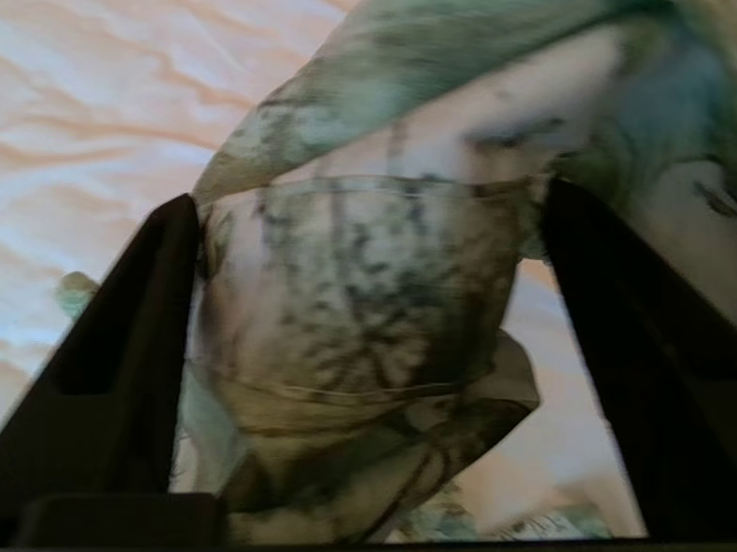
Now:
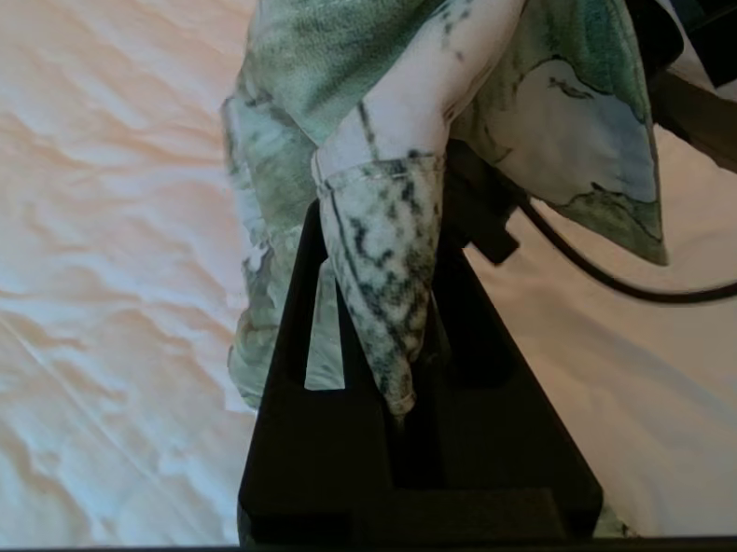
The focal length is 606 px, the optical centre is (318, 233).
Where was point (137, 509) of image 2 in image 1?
out of view
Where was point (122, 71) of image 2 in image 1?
out of view
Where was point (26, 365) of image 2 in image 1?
out of view
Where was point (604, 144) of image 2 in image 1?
on the gripper
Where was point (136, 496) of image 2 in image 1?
out of view
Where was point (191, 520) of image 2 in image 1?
out of view
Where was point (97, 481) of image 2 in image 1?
out of view
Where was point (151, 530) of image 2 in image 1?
out of view
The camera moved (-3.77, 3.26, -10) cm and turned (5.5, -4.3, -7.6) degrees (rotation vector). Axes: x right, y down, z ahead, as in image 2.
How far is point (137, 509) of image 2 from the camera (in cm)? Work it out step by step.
In image 1: out of view, so can't triangulate
Depth by eye: about 42.3 cm
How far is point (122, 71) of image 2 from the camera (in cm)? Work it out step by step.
In image 1: out of view, so can't triangulate
Depth by eye: about 61.3 cm
